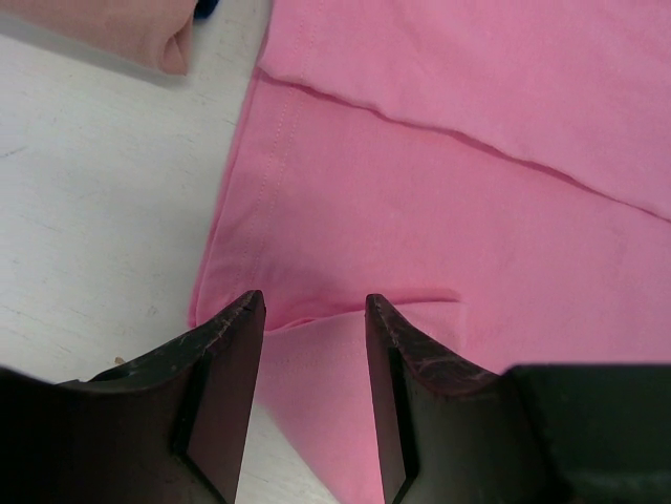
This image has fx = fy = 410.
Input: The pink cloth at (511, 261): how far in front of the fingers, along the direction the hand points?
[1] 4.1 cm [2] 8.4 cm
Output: 1
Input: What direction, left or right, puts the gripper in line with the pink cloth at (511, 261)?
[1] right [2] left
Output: 1
